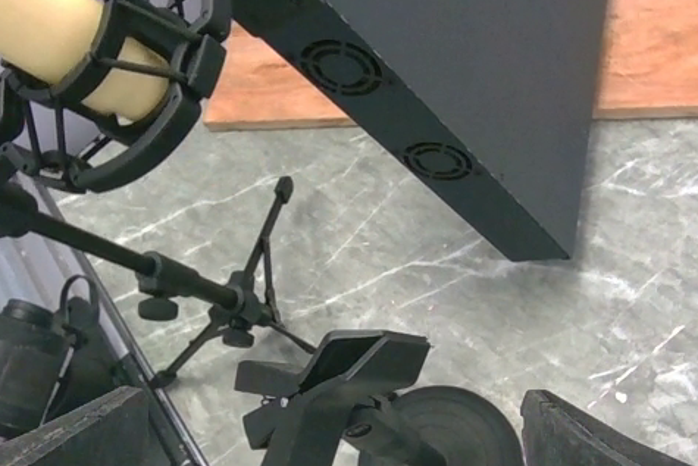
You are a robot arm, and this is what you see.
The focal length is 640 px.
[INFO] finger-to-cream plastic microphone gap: 14.4 centimeters
